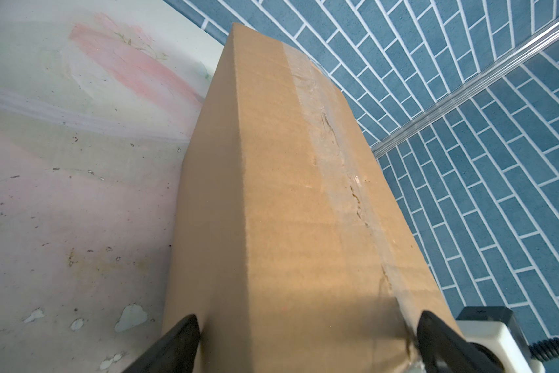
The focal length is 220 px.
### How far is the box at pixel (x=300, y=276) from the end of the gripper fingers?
0.022 metres

